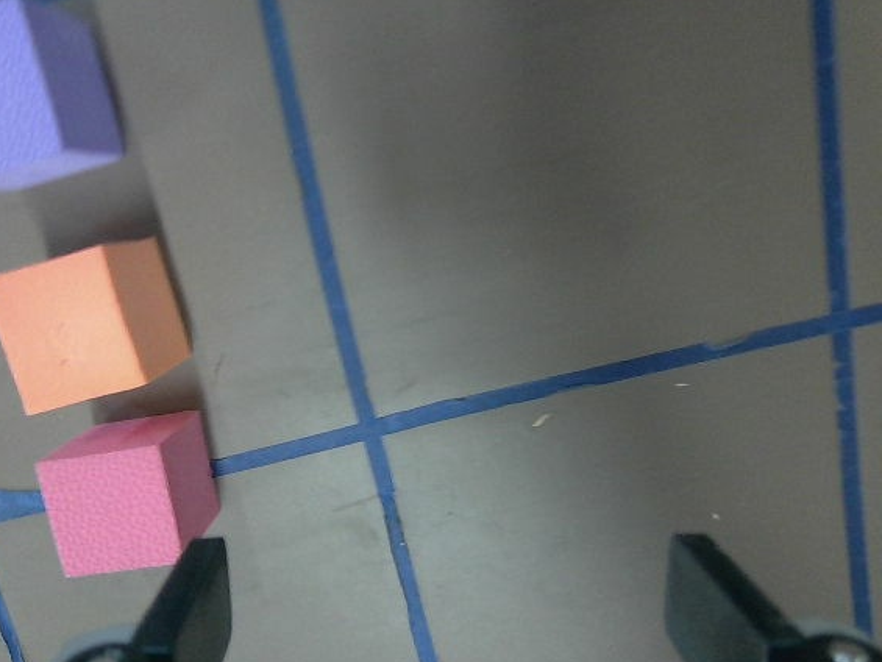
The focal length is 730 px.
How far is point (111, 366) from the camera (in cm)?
31.9
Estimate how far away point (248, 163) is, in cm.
35.2
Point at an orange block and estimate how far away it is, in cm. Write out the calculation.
Location: (89, 327)
Edge pixels: (3, 348), (175, 300)
Size in the image = √((175 − 3)² + (348 − 300)²) = 179 px
Real size ≈ 8.0 cm
Distance from the camera = focal length × real size / size in the image = 730 × 8.0 / 179 = 32.6 cm
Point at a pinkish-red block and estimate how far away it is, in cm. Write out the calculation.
Location: (130, 495)
Edge pixels: (47, 513), (211, 478)
Size in the image = √((211 − 47)² + (513 − 478)²) = 168 px
Real size ≈ 7.9 cm
Distance from the camera = focal length × real size / size in the image = 730 × 7.9 / 168 = 34.3 cm
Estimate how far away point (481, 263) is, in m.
0.358
